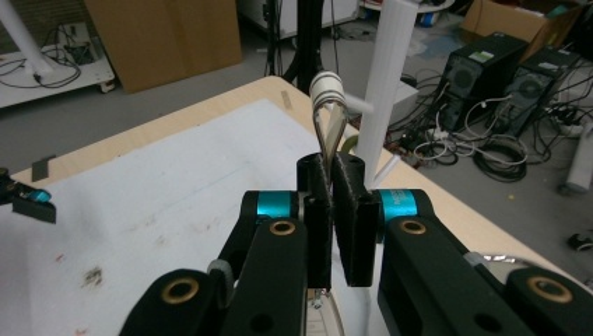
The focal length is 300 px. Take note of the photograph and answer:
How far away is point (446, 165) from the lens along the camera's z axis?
1307 millimetres

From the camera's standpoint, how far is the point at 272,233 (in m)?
0.067

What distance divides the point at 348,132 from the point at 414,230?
457 mm

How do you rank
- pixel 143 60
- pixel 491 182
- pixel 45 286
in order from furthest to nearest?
pixel 143 60 → pixel 491 182 → pixel 45 286

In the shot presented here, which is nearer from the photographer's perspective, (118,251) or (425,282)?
(425,282)

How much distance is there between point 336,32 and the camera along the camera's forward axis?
90.22 inches

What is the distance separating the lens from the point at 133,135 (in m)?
0.513

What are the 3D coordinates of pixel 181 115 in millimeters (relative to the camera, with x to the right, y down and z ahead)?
(-208, -97, 550)

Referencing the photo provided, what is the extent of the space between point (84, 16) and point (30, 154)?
1.107 metres

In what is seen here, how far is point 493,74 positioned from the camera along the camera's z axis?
1.324 metres

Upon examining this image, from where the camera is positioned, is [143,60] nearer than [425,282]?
No

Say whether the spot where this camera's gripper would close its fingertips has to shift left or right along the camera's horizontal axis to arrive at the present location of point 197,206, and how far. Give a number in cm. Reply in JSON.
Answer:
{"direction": "left", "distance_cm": 13.3}

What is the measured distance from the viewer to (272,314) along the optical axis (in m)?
0.047

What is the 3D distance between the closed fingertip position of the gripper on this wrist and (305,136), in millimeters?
375

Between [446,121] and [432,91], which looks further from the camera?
[432,91]

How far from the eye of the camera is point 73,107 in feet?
5.242

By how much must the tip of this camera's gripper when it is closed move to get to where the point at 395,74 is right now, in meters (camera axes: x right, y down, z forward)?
(0.054, -0.068, 0.080)

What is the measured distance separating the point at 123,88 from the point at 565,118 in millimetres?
2293

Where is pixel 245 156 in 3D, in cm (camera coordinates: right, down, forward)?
(-7.4, -1.9, 45.0)

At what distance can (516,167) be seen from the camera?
1294 mm

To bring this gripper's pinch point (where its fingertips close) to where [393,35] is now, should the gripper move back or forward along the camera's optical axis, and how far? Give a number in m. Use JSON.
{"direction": "forward", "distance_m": 0.066}

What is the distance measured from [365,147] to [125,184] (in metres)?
0.341

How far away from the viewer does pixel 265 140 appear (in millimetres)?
475

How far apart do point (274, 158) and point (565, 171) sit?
1454 mm

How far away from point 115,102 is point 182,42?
1.609 ft

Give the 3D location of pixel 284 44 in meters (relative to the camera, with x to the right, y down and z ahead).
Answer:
(-0.077, -0.892, 2.170)

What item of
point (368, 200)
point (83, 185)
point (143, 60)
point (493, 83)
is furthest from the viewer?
point (143, 60)
